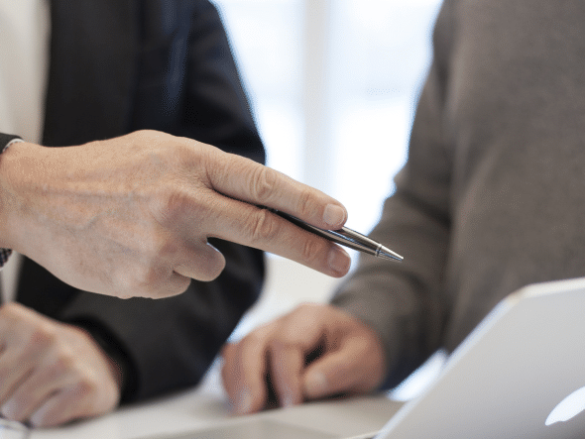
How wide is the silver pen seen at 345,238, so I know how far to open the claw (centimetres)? Around 0.9 centimetres.
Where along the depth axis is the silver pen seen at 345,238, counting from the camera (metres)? Around 0.628 metres.
